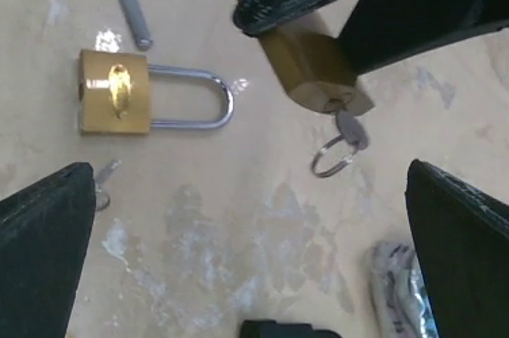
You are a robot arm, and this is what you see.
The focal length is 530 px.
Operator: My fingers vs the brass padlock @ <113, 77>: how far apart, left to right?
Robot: It comes to 9.3 cm to the left.
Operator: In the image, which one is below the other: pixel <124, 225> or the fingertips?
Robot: In the image, pixel <124, 225> is below the fingertips.
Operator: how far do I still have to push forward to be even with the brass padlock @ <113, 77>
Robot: I'd say 16.2 cm.
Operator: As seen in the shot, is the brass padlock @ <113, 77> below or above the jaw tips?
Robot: The brass padlock @ <113, 77> appears above the jaw tips in the shot.
